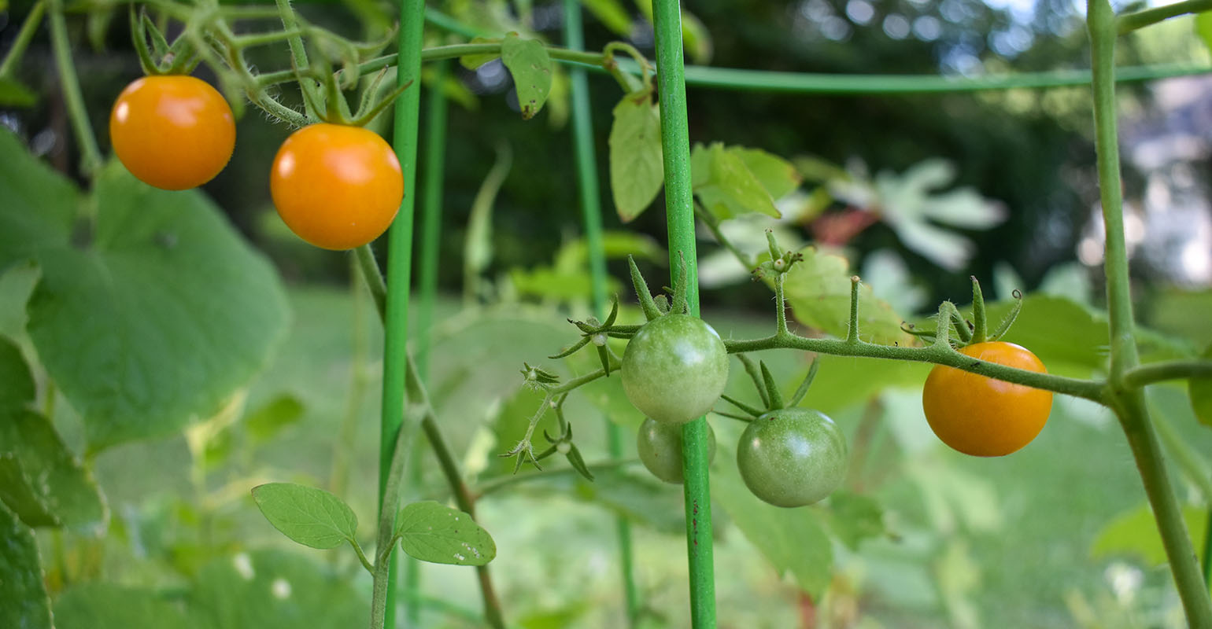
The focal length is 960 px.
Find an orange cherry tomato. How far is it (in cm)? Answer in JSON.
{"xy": [336, 185], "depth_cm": 18.4}
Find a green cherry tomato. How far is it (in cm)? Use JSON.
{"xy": [792, 457], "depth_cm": 19.7}
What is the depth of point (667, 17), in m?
0.22
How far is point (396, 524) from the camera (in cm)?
21.4
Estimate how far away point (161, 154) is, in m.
0.20
